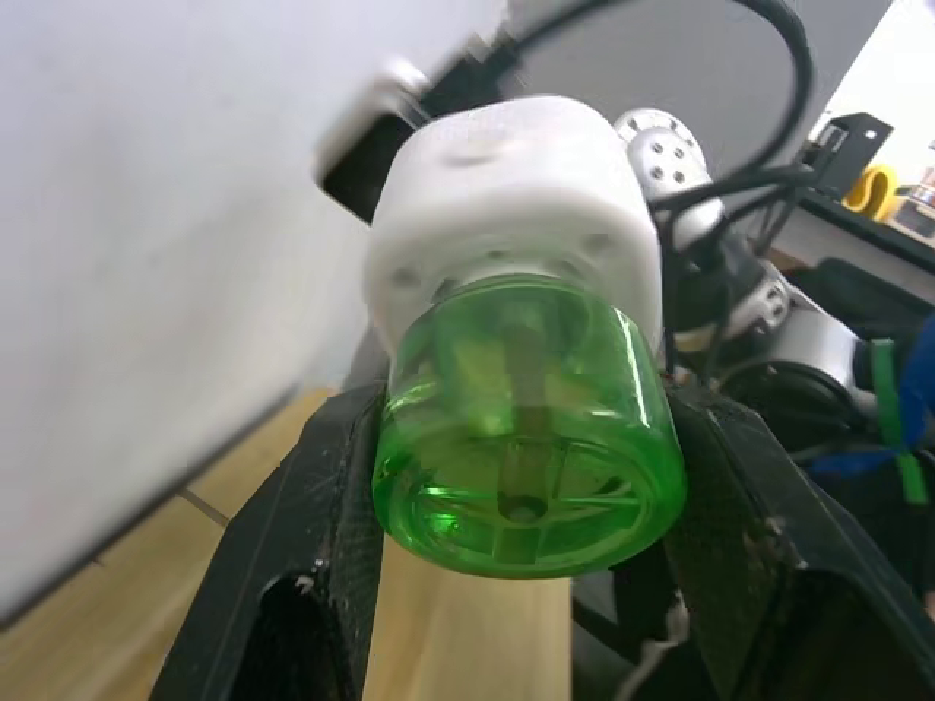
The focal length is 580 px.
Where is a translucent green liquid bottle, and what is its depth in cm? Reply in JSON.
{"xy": [531, 456], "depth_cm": 7.0}
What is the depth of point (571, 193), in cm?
8.7
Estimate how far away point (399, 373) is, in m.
0.083
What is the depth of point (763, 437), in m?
0.071
